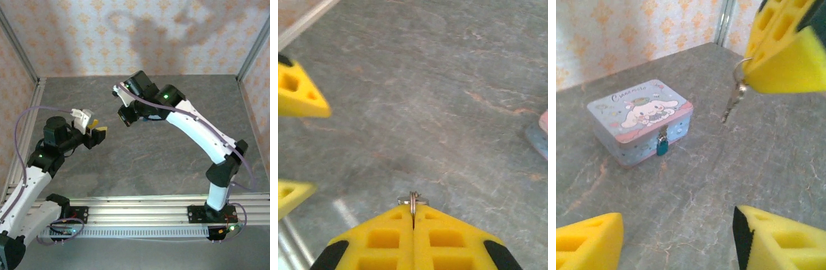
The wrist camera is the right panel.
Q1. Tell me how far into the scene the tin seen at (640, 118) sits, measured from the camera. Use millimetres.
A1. ~398 millimetres

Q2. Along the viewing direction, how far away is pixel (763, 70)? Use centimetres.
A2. ~10.7 centimetres

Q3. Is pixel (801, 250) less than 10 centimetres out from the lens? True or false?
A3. True

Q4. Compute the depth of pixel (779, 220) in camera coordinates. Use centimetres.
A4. ~7.9 centimetres

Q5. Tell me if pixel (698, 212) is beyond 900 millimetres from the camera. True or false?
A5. False

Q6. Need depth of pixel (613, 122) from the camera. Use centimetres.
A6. ~38.0 centimetres

